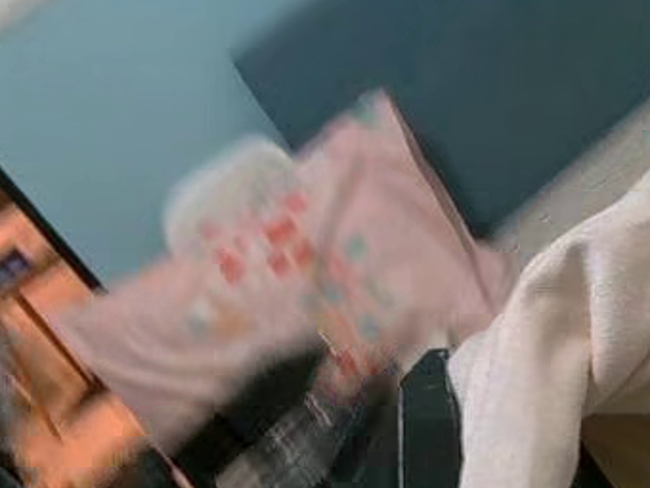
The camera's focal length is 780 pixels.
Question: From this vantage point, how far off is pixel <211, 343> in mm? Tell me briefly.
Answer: 1147 mm or so.

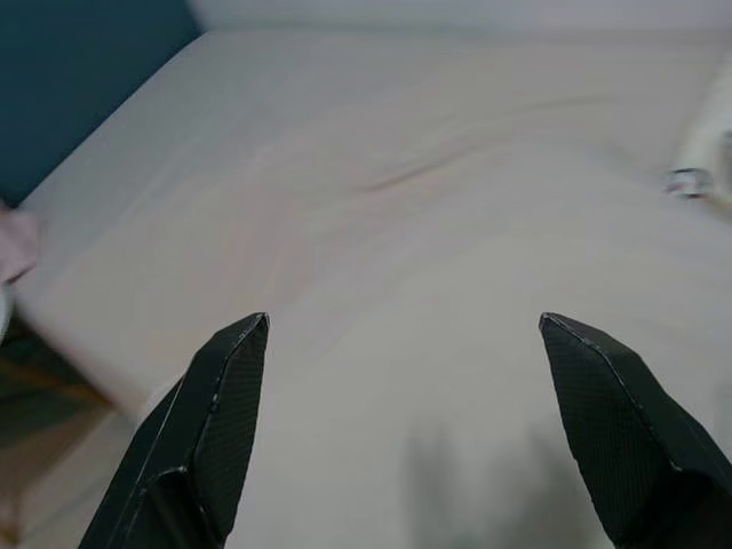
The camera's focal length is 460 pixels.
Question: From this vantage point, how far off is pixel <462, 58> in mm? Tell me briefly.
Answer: 849 mm or so.

